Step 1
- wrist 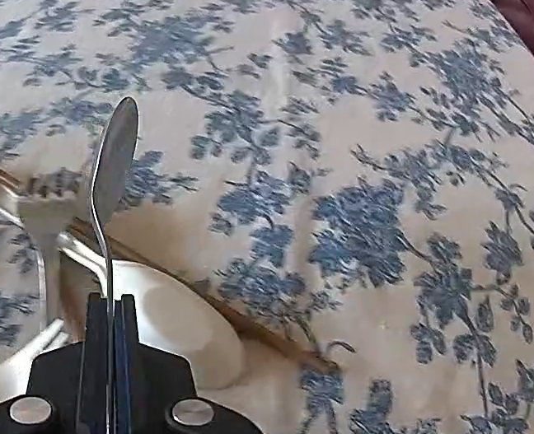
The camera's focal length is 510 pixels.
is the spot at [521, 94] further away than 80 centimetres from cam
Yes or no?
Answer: no
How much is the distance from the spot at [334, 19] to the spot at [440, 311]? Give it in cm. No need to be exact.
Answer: 28 centimetres
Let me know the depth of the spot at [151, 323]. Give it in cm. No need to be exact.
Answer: 18 centimetres
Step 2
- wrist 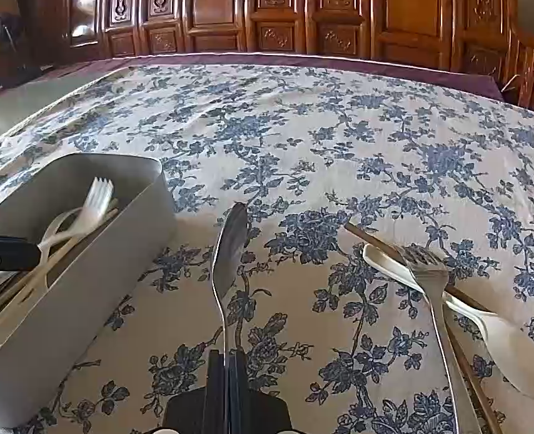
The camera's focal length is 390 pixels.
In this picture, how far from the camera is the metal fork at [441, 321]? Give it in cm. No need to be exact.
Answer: 20 centimetres
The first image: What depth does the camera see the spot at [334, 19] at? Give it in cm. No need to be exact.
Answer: 40 centimetres
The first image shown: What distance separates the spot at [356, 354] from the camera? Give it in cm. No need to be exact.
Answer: 20 centimetres
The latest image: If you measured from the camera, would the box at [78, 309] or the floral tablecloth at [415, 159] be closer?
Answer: the box
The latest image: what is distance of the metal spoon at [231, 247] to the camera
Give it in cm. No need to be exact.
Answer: 15 centimetres
